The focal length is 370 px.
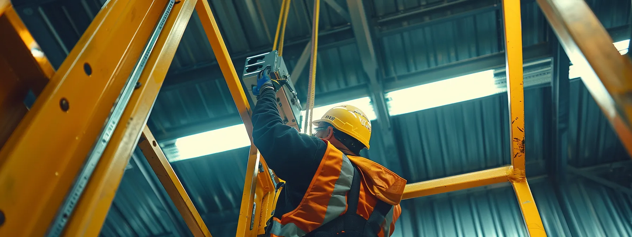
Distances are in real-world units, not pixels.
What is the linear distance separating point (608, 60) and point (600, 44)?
0.07m

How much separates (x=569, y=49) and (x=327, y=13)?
4420mm

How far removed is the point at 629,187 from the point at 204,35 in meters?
7.24

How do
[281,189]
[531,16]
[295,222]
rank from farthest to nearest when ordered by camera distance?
[531,16], [281,189], [295,222]

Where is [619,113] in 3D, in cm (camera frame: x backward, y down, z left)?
(-85, -1, -70)

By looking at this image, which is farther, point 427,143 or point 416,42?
point 427,143

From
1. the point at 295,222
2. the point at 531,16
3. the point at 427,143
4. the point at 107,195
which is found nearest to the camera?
the point at 107,195

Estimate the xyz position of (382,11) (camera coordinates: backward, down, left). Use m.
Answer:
(-5.32, -1.54, -0.95)

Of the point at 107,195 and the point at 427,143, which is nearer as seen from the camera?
the point at 107,195

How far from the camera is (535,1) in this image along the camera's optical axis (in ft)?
16.7

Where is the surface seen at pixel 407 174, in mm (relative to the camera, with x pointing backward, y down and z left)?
(-6852, 1043, -1691)

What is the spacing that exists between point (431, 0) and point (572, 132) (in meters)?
3.52

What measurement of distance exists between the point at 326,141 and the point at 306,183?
0.30 meters

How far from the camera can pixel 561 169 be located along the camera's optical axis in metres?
6.42

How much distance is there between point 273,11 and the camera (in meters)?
5.21

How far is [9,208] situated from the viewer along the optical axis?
830 millimetres

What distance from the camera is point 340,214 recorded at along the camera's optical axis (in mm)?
2227

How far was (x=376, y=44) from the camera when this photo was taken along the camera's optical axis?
538 cm

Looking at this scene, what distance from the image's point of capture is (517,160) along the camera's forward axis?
2.57 metres

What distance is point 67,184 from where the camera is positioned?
1.00 m

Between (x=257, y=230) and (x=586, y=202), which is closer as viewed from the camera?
(x=257, y=230)

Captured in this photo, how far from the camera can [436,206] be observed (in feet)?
21.7

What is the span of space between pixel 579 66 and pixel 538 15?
5.01 m
